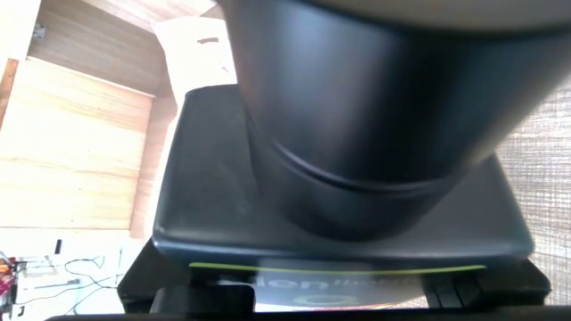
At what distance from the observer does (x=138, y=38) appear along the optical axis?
0.656 meters

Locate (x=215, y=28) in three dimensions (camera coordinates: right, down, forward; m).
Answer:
(-0.082, -0.160, 0.346)

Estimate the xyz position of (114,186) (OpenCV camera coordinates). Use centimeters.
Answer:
(-37.8, 5.7, 64.4)

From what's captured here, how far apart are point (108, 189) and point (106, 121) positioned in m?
0.149

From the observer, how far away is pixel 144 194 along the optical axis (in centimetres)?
63.9

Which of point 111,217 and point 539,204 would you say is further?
point 111,217

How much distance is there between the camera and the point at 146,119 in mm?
685

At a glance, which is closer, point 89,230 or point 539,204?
point 539,204

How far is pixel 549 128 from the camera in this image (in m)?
0.194

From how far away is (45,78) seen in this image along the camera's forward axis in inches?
21.91

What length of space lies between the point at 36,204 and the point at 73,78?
258 millimetres

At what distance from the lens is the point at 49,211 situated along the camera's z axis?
568 mm

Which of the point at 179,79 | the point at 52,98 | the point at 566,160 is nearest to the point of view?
the point at 566,160

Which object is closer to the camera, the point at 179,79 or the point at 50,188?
the point at 179,79

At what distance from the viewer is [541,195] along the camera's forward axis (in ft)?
0.621

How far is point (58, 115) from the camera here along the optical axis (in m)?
0.573

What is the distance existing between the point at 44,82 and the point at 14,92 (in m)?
0.048

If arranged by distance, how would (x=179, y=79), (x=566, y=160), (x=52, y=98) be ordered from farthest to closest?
(x=52, y=98) → (x=179, y=79) → (x=566, y=160)

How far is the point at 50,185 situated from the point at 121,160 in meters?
0.137

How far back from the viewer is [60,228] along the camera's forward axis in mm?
583

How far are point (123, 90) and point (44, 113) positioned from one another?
0.154m

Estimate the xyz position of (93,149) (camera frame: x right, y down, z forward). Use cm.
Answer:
(-40.7, -2.6, 61.5)

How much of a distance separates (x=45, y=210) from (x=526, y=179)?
737 mm
